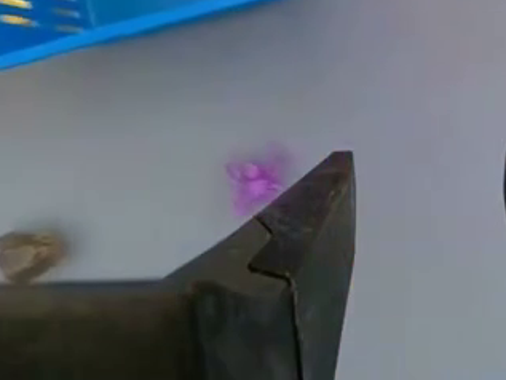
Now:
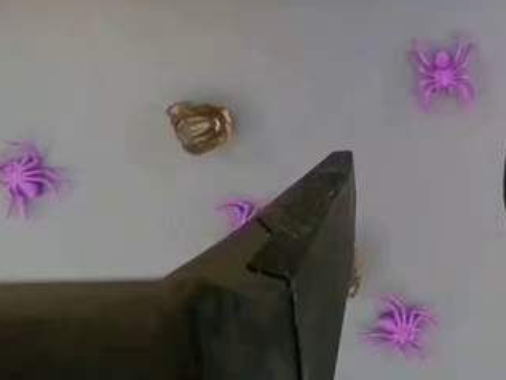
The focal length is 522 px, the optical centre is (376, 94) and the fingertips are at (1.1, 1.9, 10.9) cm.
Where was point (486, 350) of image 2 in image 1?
out of view
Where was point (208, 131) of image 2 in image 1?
[33, 260]
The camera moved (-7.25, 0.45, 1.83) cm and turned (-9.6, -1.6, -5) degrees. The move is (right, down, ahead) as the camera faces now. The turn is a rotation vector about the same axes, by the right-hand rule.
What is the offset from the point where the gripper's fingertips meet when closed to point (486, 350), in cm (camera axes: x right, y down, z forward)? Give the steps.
Match in image 1: out of view, so can't triangulate
Depth by eye ≈ 21.9 cm
Right of the camera = (x - centre x) · depth / focal length = (486 - 376) · 21.9 / 522 = 4.6 cm
Down from the camera = (y - centre y) · depth / focal length = (350 - 94) · 21.9 / 522 = 10.7 cm
Offset = (right, down, depth) - fingertips = (4.6, 10.7, 21.9) - (1.1, 1.9, 10.9) = (3.5, 8.8, 11.0) cm
Would closing now pinch that exact spot? no
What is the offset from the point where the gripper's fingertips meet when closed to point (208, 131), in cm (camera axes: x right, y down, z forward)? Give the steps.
Match in image 1: (33, 260)
Lens distortion: small
Corrected for the turn = (33, 260) rotated by (9.6, 1.6, 5) degrees = (56, 138)
Parallax in x = 56 - 208 = -152 px
Pixels from centre = 56 - 376 = -320 px
Depth = (focal length · move right - pixels from centre · move ahead) / parallax = (522 · (-7.25) - (-320) · 1.83) / (-152) = (-3784.5 - (-585.6)) / (-152) = -3198.9 / (-152) = 21.0 cm
Right of the camera = (x - centre x) · depth / focal length = (208 - 376) · 21.0 / 522 = -6.8 cm
Down from the camera = (y - centre y) · depth / focal length = (131 - 94) · 21.0 / 522 = 1.5 cm
Offset = (right, down, depth) - fingertips = (-6.8, 1.5, 21.0) - (1.1, 1.9, 10.9) = (-7.9, -0.4, 10.1) cm
Would closing now pinch that exact spot? no
